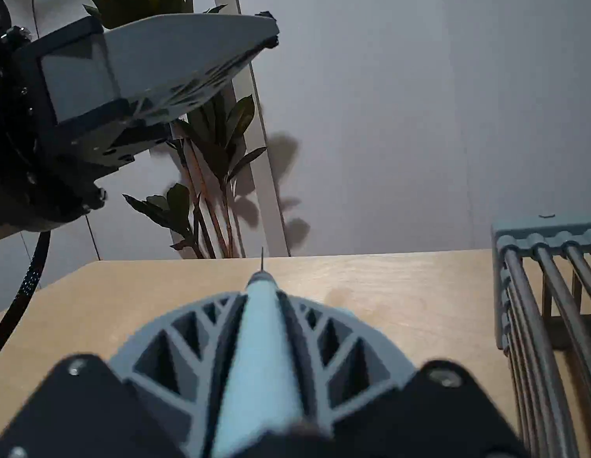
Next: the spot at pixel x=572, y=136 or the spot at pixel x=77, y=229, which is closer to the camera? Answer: The spot at pixel x=572, y=136
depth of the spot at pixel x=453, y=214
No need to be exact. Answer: 151 centimeters
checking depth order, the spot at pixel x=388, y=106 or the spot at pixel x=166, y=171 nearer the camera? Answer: The spot at pixel x=388, y=106
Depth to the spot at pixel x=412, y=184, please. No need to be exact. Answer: 152 centimeters
